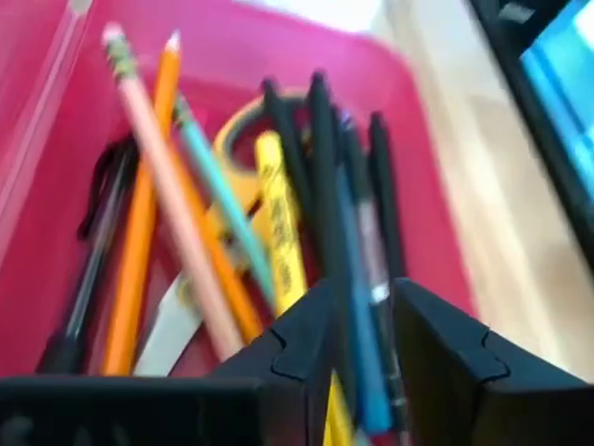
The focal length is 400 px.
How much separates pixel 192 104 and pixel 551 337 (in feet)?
0.67

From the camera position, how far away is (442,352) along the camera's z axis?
0.223ft

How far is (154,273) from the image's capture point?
14.2 centimetres

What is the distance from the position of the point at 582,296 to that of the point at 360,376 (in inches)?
6.15

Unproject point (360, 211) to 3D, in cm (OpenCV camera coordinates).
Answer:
(2.6, -0.5, 16.0)

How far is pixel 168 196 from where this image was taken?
0.443 feet

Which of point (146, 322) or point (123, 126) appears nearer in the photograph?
point (146, 322)

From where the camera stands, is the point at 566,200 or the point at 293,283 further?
the point at 566,200

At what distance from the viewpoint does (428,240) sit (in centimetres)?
16.5

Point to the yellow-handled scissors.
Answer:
(239, 124)

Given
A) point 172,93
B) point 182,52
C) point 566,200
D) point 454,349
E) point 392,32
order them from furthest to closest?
point 392,32, point 566,200, point 182,52, point 172,93, point 454,349

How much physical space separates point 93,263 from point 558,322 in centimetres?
21.0

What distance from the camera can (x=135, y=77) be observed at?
0.487 feet

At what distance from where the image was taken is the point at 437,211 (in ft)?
0.55

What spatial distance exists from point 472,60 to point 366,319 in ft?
0.83

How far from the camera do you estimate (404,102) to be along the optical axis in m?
0.20

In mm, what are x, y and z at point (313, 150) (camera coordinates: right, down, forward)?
(7, -29, 163)

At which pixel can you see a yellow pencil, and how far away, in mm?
[271, 203], 146 mm

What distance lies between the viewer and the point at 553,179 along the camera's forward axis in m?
0.26
